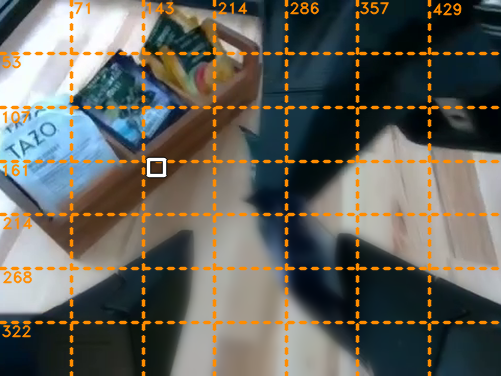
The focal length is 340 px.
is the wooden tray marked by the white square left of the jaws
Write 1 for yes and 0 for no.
1
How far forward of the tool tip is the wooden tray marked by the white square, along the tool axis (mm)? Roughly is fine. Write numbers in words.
One hundred eighty-two millimetres
